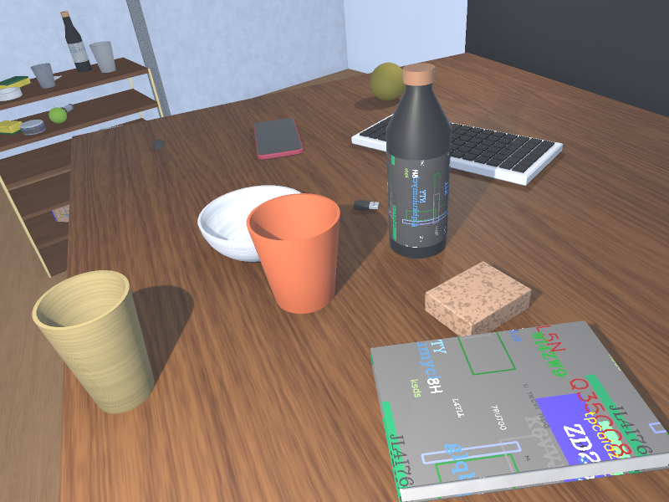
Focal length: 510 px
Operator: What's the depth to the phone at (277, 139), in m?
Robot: 0.887
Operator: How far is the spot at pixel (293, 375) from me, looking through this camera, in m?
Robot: 0.451
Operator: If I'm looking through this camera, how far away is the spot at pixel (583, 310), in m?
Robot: 0.486
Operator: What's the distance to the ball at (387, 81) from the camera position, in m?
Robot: 0.977
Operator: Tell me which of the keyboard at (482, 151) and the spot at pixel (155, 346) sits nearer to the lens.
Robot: spot at pixel (155, 346)
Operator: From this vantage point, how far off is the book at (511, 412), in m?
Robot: 0.375
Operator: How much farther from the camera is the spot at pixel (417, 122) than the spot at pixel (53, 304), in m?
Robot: 0.090
